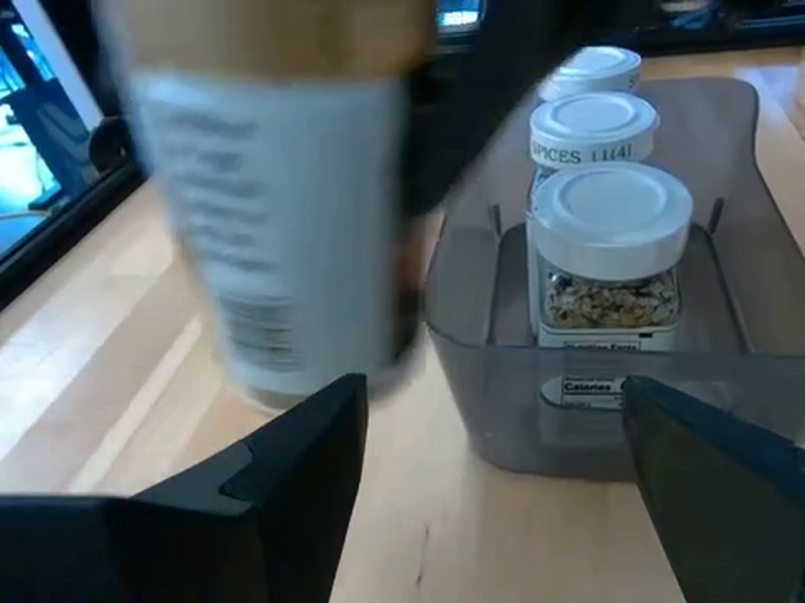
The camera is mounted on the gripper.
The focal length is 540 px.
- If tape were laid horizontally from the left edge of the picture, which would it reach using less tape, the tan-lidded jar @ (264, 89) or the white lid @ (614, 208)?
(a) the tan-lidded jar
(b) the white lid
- (a) the tan-lidded jar
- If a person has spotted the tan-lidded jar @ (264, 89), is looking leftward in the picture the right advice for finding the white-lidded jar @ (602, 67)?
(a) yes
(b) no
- (b) no
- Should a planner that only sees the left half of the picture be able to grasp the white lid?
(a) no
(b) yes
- (a) no
